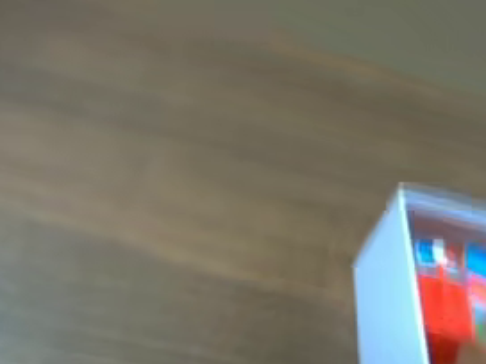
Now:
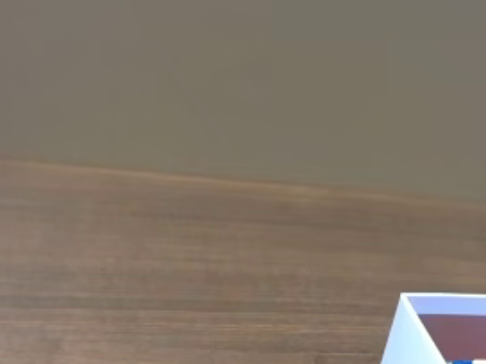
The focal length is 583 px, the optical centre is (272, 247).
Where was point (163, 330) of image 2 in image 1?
[227, 171]
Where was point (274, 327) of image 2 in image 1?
[309, 187]
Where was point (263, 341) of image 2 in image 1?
[298, 196]
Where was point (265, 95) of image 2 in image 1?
out of view
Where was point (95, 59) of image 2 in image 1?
out of view
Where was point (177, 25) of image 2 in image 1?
out of view
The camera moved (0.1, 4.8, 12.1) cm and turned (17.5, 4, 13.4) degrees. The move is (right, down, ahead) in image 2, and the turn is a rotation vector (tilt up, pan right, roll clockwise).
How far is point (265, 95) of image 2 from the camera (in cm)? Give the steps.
Same point in image 1: out of view, so can't triangulate
Estimated depth ≈ 58.3 cm
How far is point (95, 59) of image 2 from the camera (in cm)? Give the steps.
Same point in image 1: out of view, so can't triangulate
Estimated depth ≈ 55.5 cm
